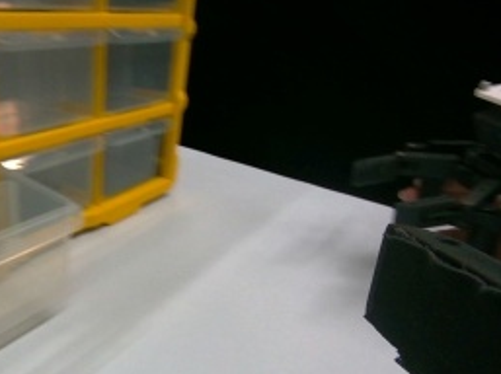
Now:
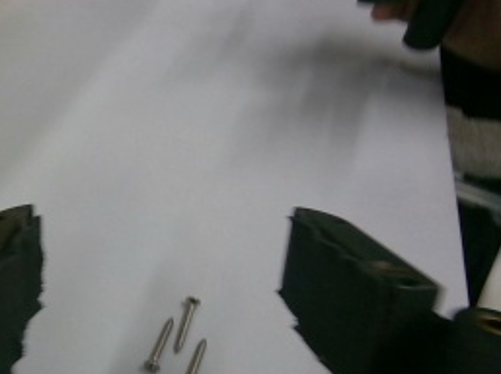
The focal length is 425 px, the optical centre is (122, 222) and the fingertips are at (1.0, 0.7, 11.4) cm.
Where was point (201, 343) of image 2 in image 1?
out of view
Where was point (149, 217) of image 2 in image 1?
[250, 337]
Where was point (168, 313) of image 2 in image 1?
out of view
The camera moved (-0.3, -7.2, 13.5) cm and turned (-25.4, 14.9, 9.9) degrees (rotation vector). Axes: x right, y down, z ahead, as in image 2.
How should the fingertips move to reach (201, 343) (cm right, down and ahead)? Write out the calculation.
In image 1: out of view, so can't triangulate
Depth by eye ≈ 17.7 cm
Right of the camera = (x - centre x) · depth / focal length = (201 - 122) · 17.7 / 425 = 3.3 cm
Down from the camera = (y - centre y) · depth / focal length = (343 - 222) · 17.7 / 425 = 5.0 cm
Offset = (right, down, depth) - fingertips = (3.3, 5.0, 17.7) - (1.0, 0.7, 11.4) = (2.3, 4.3, 6.3) cm
Between the fingers? no
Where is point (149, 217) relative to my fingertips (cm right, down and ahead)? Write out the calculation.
In image 1: (250, 337)
Lens distortion: small
Without the rotation = (250, 337) rotated by (25.4, -14.9, -9.9) degrees = (135, 131)
Shift in y = 131 - 217 = -86 px
Pixels from centre = 131 - 222 = -91 px
Depth = (focal length · move down - pixels from centre · move ahead) / shift = (425 · (-7.2) - (-91) · 13.5) / (-86) = (-3060 - (-1228.5)) / (-86) = -1831.5 / (-86) = 21.3 cm
Right of the camera = (x - centre x) · depth / focal length = (149 - 122) · 21.3 / 425 = 1.4 cm
Down from the camera = (y - centre y) · depth / focal length = (217 - 222) · 21.3 / 425 = -0.3 cm
Offset = (right, down, depth) - fingertips = (1.4, -0.3, 21.3) - (1.0, 0.7, 11.4) = (0.4, -1.0, 9.9) cm
Between the fingers? no
